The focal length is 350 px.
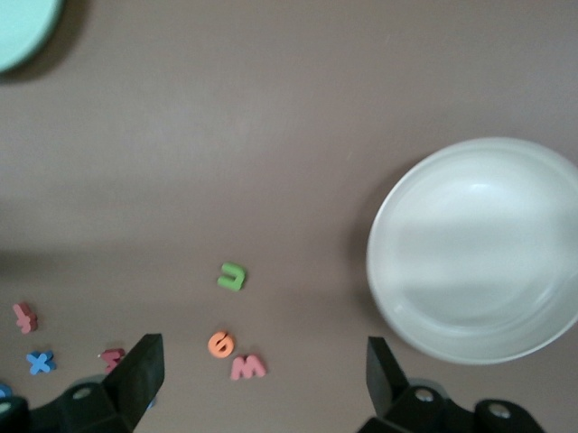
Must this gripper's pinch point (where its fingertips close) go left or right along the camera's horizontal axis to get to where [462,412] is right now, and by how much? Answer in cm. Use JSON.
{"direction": "right", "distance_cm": 6.2}

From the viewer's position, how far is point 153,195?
351 millimetres

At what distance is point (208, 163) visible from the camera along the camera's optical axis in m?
0.341

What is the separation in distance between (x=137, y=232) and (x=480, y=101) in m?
0.350

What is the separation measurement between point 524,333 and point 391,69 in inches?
10.60

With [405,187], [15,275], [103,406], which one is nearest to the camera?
[103,406]

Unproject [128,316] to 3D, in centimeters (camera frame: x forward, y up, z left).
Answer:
(37.2, -10.5, 17.4)

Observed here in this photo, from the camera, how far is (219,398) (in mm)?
374

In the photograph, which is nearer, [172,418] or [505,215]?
[505,215]

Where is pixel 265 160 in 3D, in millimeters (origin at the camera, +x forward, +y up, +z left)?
(334, 55, 24)

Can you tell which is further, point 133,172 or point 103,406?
point 133,172

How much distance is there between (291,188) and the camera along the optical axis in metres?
0.335

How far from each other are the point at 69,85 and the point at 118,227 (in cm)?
15.0

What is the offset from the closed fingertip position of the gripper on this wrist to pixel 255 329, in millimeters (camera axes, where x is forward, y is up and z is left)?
(195, -55, 26)

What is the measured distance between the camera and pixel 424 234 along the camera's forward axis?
322 millimetres

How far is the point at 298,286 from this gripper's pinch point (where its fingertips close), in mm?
185

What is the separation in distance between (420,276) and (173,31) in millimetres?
328

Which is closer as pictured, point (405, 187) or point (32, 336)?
point (405, 187)

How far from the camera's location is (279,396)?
36.7 centimetres

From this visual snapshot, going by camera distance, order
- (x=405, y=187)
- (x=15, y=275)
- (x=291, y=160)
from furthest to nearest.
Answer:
(x=15, y=275) > (x=291, y=160) > (x=405, y=187)

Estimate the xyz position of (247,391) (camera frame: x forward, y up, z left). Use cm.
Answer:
(37.0, -18.4, 4.7)

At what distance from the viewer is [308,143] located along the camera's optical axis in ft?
1.076

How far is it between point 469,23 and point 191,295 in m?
0.363

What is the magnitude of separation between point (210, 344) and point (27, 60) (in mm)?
340

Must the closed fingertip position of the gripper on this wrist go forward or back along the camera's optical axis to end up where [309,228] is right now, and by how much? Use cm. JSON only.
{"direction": "forward", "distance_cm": 17.5}

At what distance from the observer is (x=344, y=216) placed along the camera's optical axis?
33.4 centimetres

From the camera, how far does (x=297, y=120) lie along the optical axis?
0.326 metres
